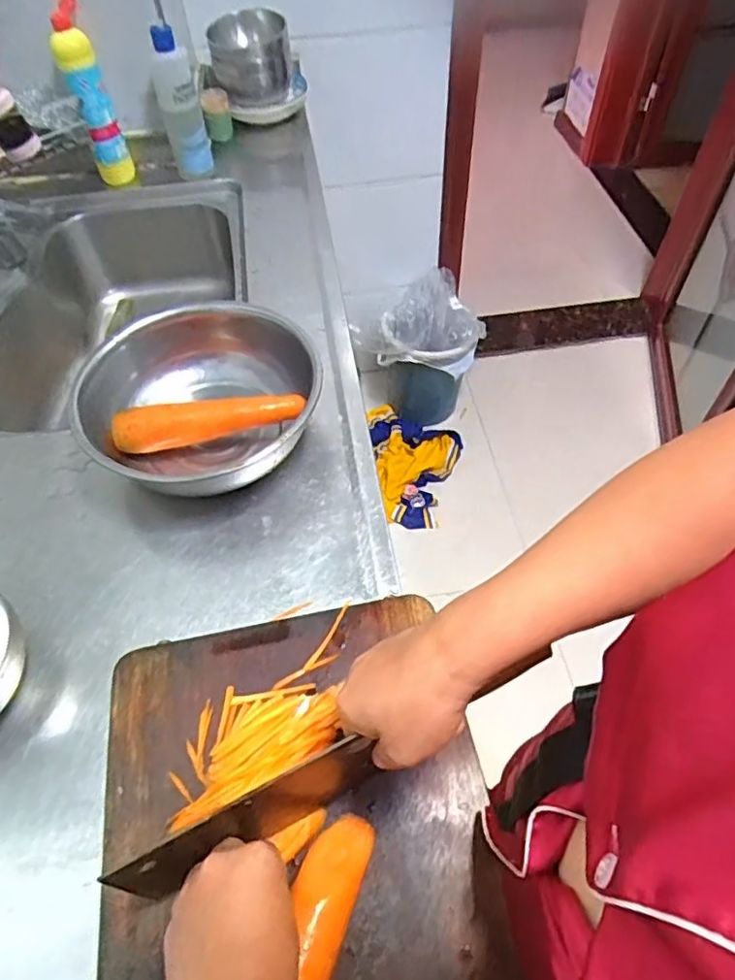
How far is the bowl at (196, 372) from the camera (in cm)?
66.4
